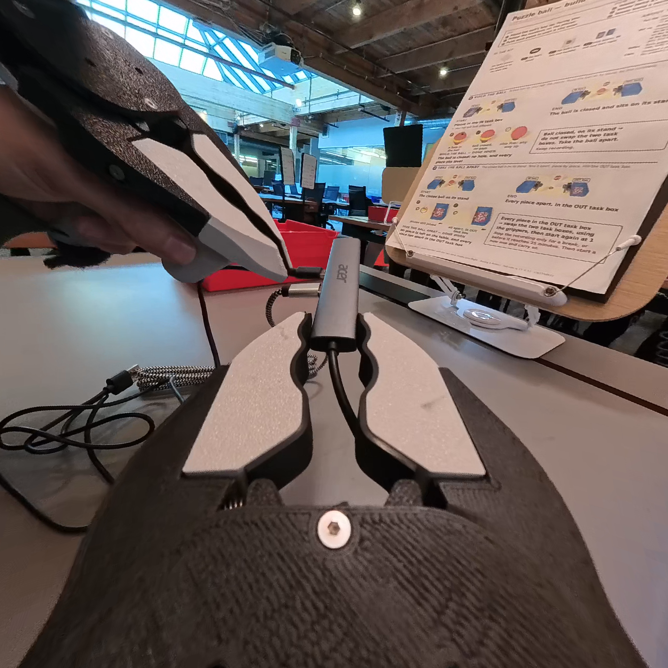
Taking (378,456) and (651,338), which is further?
(651,338)

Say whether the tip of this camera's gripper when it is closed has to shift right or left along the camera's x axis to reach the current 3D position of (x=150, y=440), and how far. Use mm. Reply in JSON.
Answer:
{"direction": "left", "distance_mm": 46}

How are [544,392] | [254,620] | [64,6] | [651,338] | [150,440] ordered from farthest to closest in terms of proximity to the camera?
[651,338] > [544,392] > [64,6] > [150,440] > [254,620]

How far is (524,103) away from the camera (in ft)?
1.307

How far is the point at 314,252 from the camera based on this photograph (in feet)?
1.902

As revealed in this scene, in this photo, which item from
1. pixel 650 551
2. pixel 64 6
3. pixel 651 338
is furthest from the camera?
pixel 651 338

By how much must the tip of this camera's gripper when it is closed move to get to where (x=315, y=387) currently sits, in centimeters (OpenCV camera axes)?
(-1.9, 6.1, 13.8)

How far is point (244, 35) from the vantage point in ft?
14.121

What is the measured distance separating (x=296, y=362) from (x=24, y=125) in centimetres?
15.4

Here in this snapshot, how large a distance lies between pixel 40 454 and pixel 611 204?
56.5 cm

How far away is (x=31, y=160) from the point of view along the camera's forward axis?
12.3 centimetres

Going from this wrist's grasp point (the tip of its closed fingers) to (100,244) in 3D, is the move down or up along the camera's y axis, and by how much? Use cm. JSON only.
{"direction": "up", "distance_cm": 4.6}

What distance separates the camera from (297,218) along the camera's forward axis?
12.091 ft

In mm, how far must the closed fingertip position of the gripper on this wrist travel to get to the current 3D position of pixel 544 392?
305

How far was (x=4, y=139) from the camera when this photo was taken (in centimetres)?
11.8

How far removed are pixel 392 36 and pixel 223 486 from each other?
7.241 m

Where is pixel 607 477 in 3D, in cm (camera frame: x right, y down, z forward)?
(21.5, 11.3, 22.0)

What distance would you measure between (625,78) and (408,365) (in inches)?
20.08

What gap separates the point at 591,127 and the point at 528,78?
0.459 ft

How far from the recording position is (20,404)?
22.1 cm

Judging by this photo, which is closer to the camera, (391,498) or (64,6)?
(391,498)

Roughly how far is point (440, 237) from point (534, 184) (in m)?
0.125

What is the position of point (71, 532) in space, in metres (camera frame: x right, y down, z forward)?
(-0.138, 0.105, 0.147)

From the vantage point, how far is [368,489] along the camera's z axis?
0.189 metres

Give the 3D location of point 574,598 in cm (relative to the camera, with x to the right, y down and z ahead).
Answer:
(3.9, 4.3, 4.5)

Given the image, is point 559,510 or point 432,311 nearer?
point 559,510

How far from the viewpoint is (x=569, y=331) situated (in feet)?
5.897
